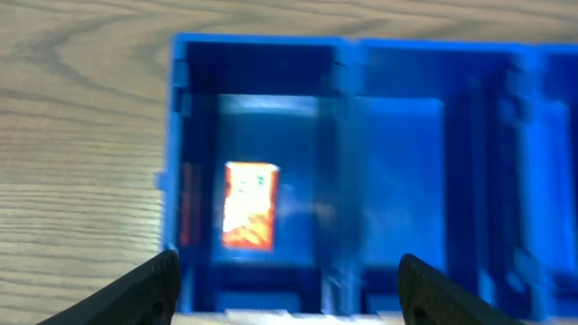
The photo places the tray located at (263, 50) at a depth of 17.6 centimetres.
The remaining forward travel before the fingers are even with the orange candy is 11.4 centimetres.
With respect to the fingers, the tray is located on the left.
The side of the gripper that the orange candy is on is the left.
